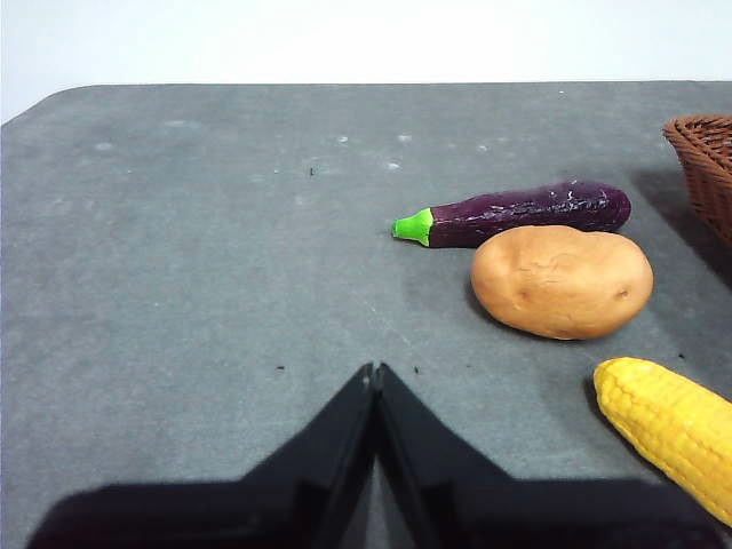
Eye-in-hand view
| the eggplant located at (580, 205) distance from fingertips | 28cm |
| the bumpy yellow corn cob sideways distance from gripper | right by 12cm |
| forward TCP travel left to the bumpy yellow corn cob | 6cm |
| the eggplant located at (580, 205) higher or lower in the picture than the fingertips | higher |
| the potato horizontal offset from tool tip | right by 9cm |
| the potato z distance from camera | 26cm |
